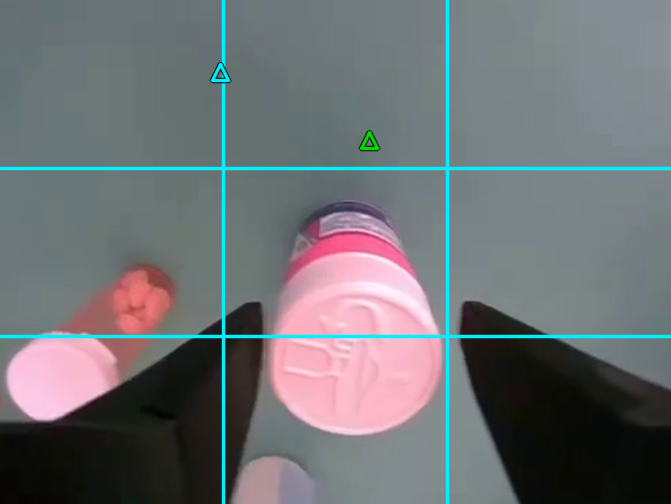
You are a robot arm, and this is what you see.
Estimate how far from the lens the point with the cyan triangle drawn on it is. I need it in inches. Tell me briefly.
The depth is 5.7 inches.
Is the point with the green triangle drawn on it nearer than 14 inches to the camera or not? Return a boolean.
true
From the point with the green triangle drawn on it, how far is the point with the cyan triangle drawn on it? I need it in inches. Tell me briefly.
About 2.1 inches.
